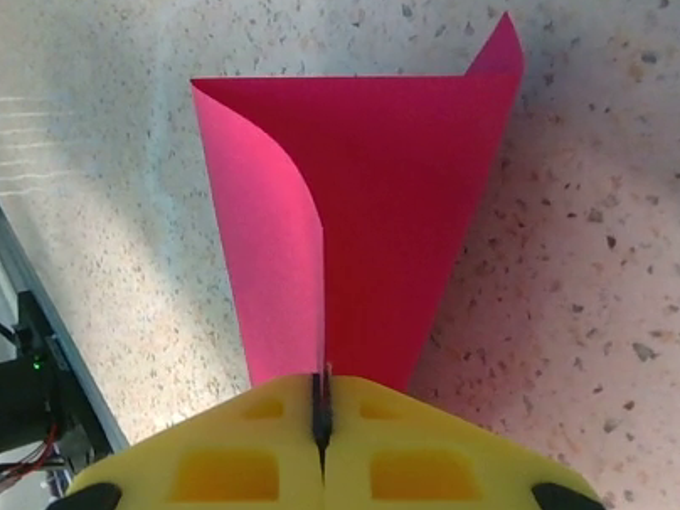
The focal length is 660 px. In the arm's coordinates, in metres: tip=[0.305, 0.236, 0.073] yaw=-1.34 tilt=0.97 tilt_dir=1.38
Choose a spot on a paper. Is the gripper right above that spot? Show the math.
Paper: pixel (349, 180)
Where the gripper would land: (588, 314)
Offset right in the picture ≈ -0.021 m
Offset up in the picture ≈ 0.029 m
Picture right, in the arm's axes = (cos(yaw), sin(yaw)) = (cos(-1.34), sin(-1.34)) = (0.229, -0.973)
Picture up, in the arm's axes = (-sin(yaw), cos(yaw)) = (0.973, 0.229)
Move = offset right × picture right + offset up × picture up = -0.021 × (0.229, -0.973) + 0.029 × (0.973, 0.229) = (0.023, 0.027) m
Goal = tip + move = (0.305, 0.236) + (0.023, 0.027) = (0.328, 0.263) m
Distance to move = √(0.023² + 0.027²) = 0.035 m
Lined up (within 0.02 m)? 0.035 ≥ 0.02, so no
